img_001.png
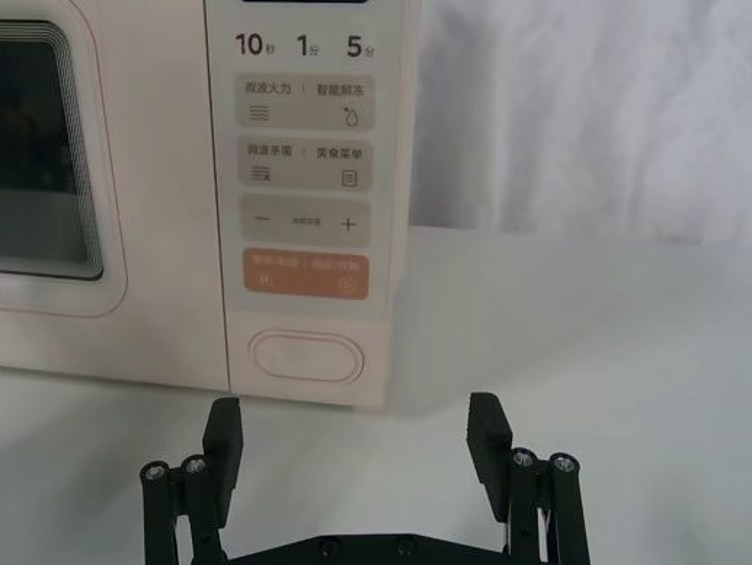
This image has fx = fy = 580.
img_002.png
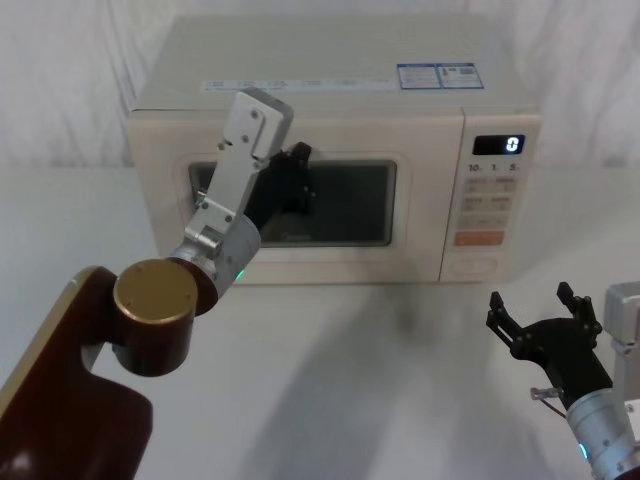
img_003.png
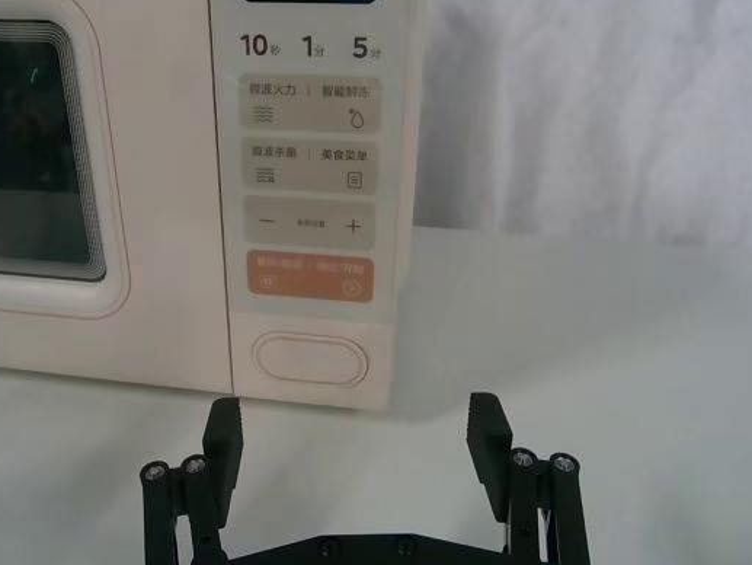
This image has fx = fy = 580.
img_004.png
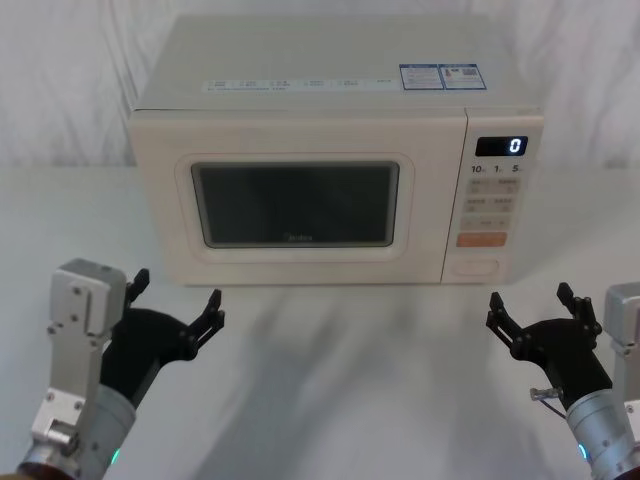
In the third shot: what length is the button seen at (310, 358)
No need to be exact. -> Roughly 6 centimetres
